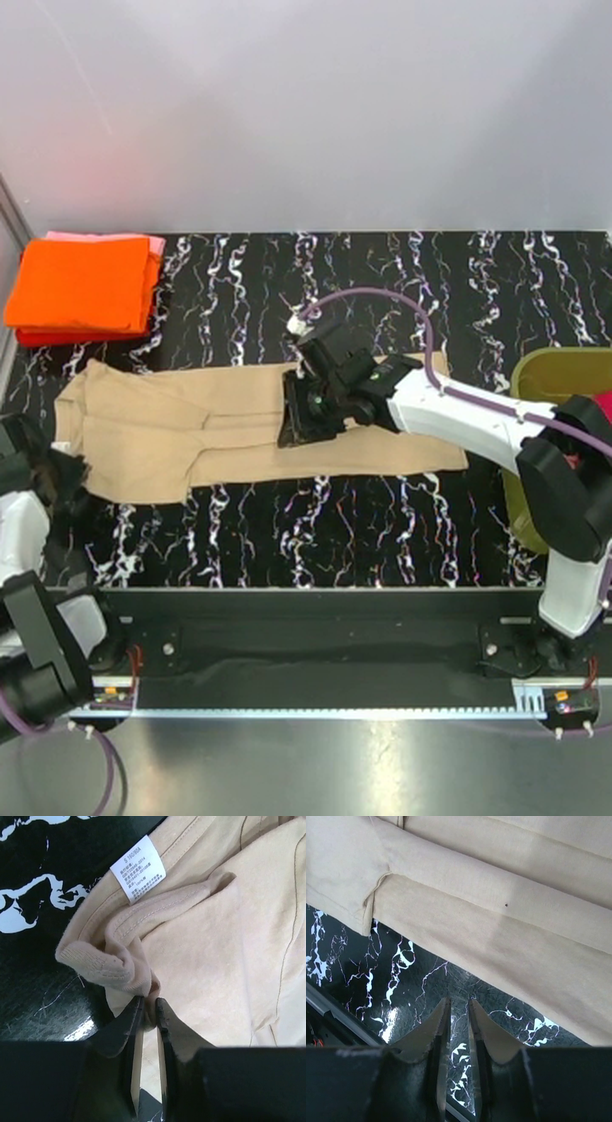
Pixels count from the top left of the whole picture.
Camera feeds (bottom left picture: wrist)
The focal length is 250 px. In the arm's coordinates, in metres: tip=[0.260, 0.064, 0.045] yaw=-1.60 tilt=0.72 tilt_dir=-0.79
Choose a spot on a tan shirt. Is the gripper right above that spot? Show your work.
Tan shirt: pixel (235, 943)
Going straight down, the gripper lands at: (150, 1003)
Error right in the image ≈ 0.090 m
Error up in the image ≈ 0.022 m
Image right, in the arm's axes = (cos(yaw), sin(yaw)) = (cos(-1.60), sin(-1.60)) = (-0.029, -1.000)
Image up, in the arm's axes = (-sin(yaw), cos(yaw)) = (1.000, -0.029)
Move = error right × image right + error up × image up = 0.090 × (-0.029, -1.000) + 0.022 × (1.000, -0.029) = (0.019, -0.091) m
Target = tip + move = (0.260, 0.064) + (0.019, -0.091) = (0.279, -0.027) m
Length of the move = √(0.019² + (-0.091)²) = 0.093 m
Lined up (within 0.02 m)? 0.093 ≥ 0.02, so no
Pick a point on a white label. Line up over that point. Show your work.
White label: pixel (138, 868)
Going straight down, the gripper lands at: (150, 1003)
Error right in the image ≈ 0.008 m, after correcting for the viewing angle (in raw pixels, the point is left of the landing spot)
Error up in the image ≈ 0.076 m
Image right, in the arm's axes = (cos(yaw), sin(yaw)) = (cos(-1.60), sin(-1.60)) = (-0.029, -1.000)
Image up, in the arm's axes = (-sin(yaw), cos(yaw)) = (1.000, -0.029)
Move = error right × image right + error up × image up = 0.008 × (-0.029, -1.000) + 0.076 × (1.000, -0.029) = (0.076, -0.010) m
Target = tip + move = (0.260, 0.064) + (0.076, -0.010) = (0.336, 0.054) m
Length of the move = √(0.076² + (-0.010)²) = 0.077 m
Lined up to begin with (within 0.02 m)? 0.077 ≥ 0.02, so no
